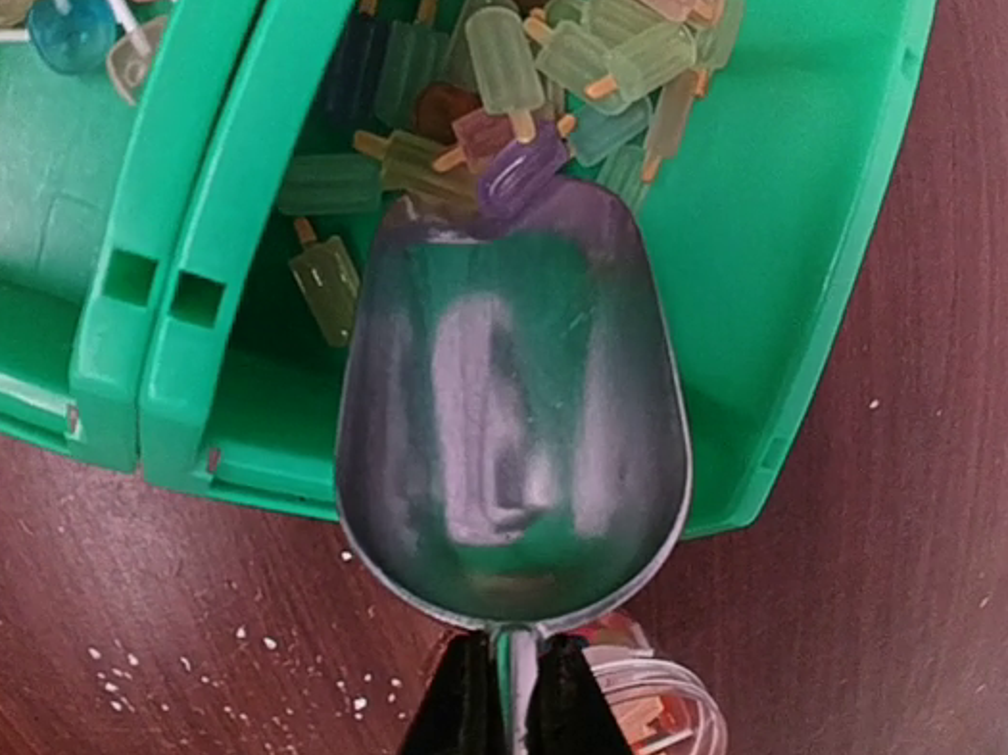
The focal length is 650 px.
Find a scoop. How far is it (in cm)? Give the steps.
Pixel: (513, 450)
Edges: (339, 435), (678, 392)
Apparent size = √((678 − 339)² + (435 − 392)²) = 342 px
Real size ≈ 5.7 cm
Distance = focal length × real size / apparent size = 650 × 5.7 / 342 = 10.8 cm
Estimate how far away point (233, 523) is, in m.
0.172
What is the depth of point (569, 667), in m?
0.078
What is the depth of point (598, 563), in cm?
9.0
